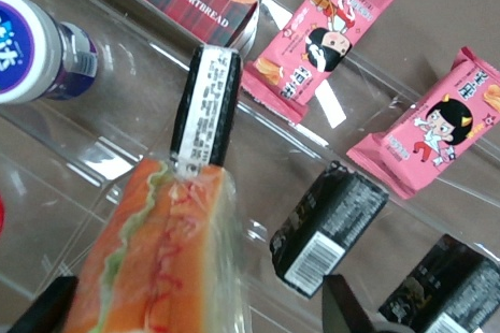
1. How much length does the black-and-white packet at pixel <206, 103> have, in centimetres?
6.7 centimetres
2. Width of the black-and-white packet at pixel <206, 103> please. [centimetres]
3.0 centimetres
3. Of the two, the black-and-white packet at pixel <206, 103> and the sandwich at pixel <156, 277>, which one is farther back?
the black-and-white packet
